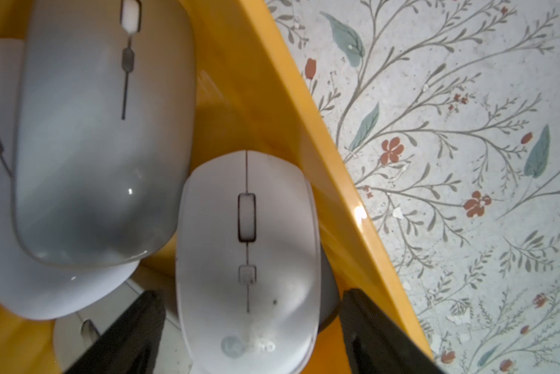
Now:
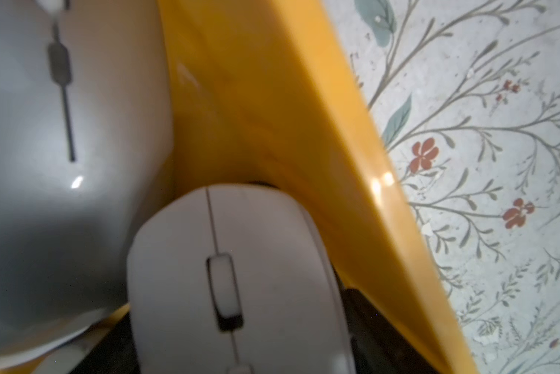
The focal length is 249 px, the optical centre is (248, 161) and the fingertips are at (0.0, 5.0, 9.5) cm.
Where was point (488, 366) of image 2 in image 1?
[463, 345]
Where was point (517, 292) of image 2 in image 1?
[483, 276]
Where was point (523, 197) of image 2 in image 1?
[480, 190]
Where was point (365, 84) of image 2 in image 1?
[342, 94]
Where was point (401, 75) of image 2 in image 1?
[370, 88]
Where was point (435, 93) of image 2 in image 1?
[398, 102]
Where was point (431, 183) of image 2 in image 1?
[399, 174]
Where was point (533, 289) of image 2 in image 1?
[498, 274]
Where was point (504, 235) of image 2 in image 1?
[467, 223]
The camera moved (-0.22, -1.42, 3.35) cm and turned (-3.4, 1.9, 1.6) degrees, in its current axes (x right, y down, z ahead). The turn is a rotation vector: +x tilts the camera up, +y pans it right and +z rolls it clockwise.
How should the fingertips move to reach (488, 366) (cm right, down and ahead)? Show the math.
Same point in image 1: (463, 345)
Lens distortion: small
Corrected for the turn = (463, 345) rotated by (3.4, -1.9, -1.6) degrees = (446, 313)
Disparity in y = 313 - 366 = -53 px
Pixels from centre = 313 - 161 = 152 px
Depth = (focal length * move down - pixels from centre * move ahead) / disparity = (249 * (-1.42) - 152 * 3.35) / (-53) = (-353.58 - 509.2) / (-53) = -862.78 / (-53) = 16.3 cm
Right of the camera ~ 15.8 cm
Down from the camera ~ 12.5 cm
Offset = (right, down, depth) - fingertips = (15.8, 12.5, 16.3) - (0.0, 5.0, 9.5) = (15.8, 7.5, 6.8) cm
Would closing now pinch that exact spot? no
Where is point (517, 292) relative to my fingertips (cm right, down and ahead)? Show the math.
Same point in image 1: (483, 276)
Lens distortion: small
Corrected for the turn = (483, 276) rotated by (3.4, -1.9, -1.6) degrees = (465, 249)
Disparity in x = 465 - 517 = -52 px
Pixels from centre = 465 - 248 = 217 px
Depth = (focal length * move right - pixels from centre * move ahead) / disparity = (249 * (-0.22) - 217 * 3.35) / (-52) = (-54.78 - 726.95) / (-52) = -781.73 / (-52) = 15.0 cm
Right of the camera ~ 16.3 cm
Down from the camera ~ 7.4 cm
Offset = (right, down, depth) - fingertips = (16.3, 7.4, 15.0) - (0.0, 5.0, 9.5) = (16.3, 2.4, 5.5) cm
Would closing now pinch that exact spot? no
